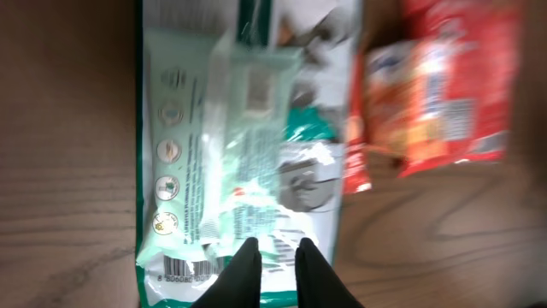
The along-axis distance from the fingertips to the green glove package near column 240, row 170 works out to 6.3 centimeters.
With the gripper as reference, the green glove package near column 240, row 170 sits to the left.
